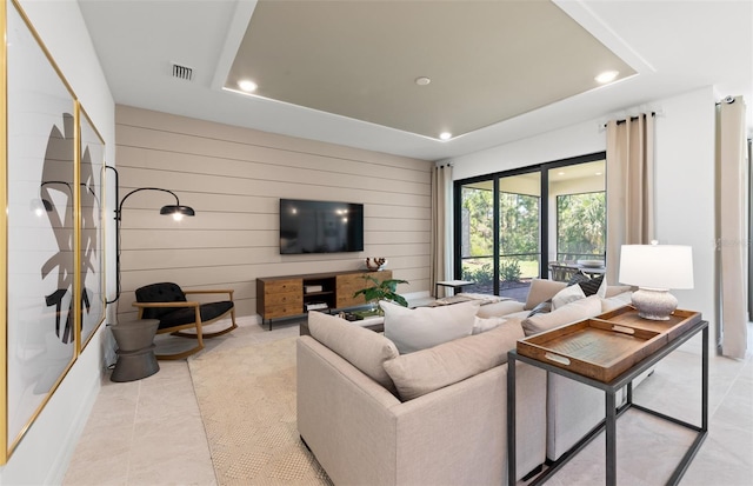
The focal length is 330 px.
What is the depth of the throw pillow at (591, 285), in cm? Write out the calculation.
Opposite edges: (578, 284), (604, 276)
Real size ≈ 24.9 cm
Size in the image = √((604 - 578)² + (284 - 276)²) = 27 px
Distance = focal length × real size / size in the image = 330 × 24.9 / 27 = 304.3 cm
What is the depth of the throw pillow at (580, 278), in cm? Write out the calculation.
Opposite edges: (568, 282), (590, 278)
Real size ≈ 22.5 cm
Size in the image = √((590 - 568)² + (282 - 278)²) = 22 px
Distance = focal length × real size / size in the image = 330 × 22.5 / 22 = 337.5 cm
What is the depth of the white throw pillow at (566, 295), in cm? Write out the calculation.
Opposite edges: (551, 308), (585, 294)
Real size ≈ 28.2 cm
Size in the image = √((585 - 551)² + (308 - 294)²) = 37 px
Distance = focal length × real size / size in the image = 330 × 28.2 / 37 = 251.5 cm
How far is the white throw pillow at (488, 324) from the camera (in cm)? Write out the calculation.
Opposite edges: (474, 320), (505, 321)
Real size ≈ 18.3 cm
Size in the image = √((505 - 474)² + (321 - 320)²) = 31 px
Distance = focal length × real size / size in the image = 330 × 18.3 / 31 = 194.8 cm
